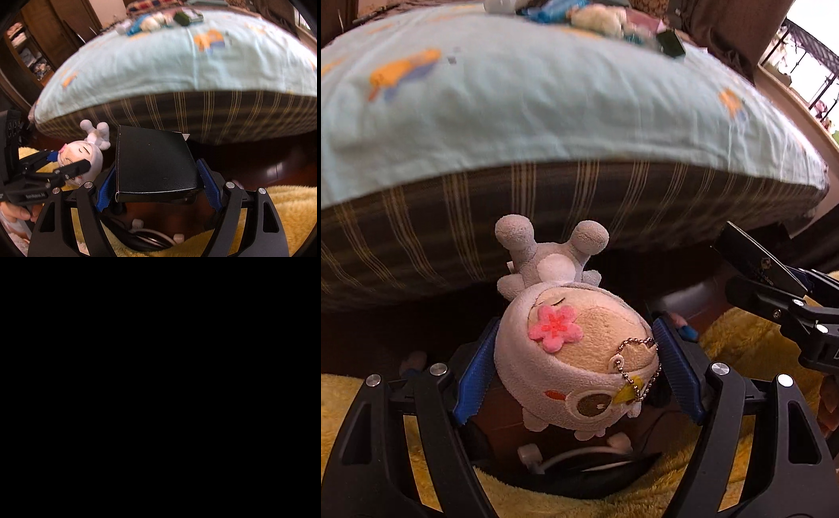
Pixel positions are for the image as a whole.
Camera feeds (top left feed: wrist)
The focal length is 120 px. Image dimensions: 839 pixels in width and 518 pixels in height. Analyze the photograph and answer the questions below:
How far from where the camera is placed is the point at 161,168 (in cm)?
9.5

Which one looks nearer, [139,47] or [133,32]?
[139,47]

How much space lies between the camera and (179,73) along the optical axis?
0.142 metres

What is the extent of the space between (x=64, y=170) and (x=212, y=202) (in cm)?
15.3

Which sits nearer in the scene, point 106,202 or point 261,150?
point 106,202

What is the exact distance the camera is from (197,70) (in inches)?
5.30

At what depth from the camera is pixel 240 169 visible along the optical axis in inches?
16.79

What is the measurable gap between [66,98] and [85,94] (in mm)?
71

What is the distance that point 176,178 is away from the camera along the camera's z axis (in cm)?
9.2

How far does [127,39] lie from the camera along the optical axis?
0.764 ft

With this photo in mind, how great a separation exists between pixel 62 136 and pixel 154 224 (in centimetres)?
52.5

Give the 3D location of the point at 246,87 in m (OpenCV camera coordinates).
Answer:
(0.115, -0.055, 0.120)

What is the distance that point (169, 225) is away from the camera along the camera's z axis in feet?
1.353

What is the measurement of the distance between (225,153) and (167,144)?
0.468 meters

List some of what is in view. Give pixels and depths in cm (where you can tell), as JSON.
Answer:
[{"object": "yellow fluffy rug", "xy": [287, 207]}, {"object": "flat black box", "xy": [154, 160], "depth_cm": 9.9}, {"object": "wardrobe", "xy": [30, 45]}]

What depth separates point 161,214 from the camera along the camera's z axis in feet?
1.474

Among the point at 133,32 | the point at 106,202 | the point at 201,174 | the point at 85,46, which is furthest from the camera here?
the point at 85,46

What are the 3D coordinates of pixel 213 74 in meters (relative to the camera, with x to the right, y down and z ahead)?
(0.070, -0.069, 0.130)
